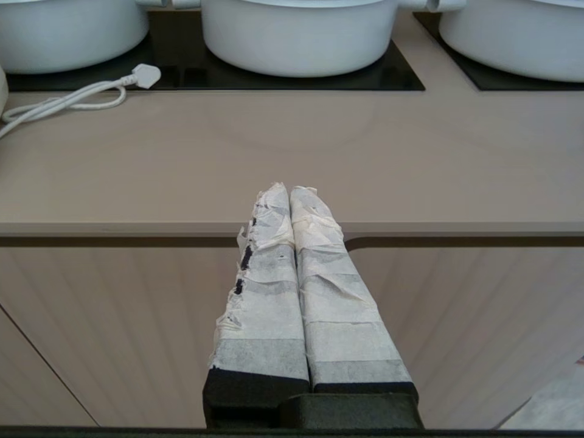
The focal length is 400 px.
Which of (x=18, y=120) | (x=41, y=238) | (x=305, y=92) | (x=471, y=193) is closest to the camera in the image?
(x=41, y=238)

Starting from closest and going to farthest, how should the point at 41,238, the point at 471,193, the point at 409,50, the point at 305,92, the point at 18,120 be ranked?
the point at 41,238, the point at 471,193, the point at 18,120, the point at 305,92, the point at 409,50

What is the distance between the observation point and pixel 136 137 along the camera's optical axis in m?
0.48

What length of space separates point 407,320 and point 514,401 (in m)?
0.39

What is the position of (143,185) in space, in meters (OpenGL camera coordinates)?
(-0.161, 0.036, -0.417)

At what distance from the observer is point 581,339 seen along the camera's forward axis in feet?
1.92

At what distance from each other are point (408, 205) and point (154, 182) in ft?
0.89

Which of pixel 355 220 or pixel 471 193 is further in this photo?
pixel 471 193

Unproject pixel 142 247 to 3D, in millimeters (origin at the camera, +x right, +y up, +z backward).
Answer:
(-156, -29, -401)

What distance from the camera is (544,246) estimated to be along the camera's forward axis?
1.436 feet

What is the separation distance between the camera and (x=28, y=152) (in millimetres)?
448

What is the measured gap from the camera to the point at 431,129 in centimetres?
52.8

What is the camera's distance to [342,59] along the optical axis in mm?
595

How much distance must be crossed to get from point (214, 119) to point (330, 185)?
0.635 ft

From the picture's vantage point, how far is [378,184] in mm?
442

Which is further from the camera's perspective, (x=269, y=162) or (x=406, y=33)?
(x=406, y=33)

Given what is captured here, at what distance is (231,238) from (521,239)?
0.31 meters

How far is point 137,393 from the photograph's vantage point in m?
0.65

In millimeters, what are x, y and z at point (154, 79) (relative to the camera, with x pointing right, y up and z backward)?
(-199, 201, -556)

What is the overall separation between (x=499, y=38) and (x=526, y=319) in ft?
1.37

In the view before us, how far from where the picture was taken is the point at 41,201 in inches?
15.42

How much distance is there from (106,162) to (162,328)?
0.23 metres

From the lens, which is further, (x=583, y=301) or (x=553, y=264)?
(x=583, y=301)
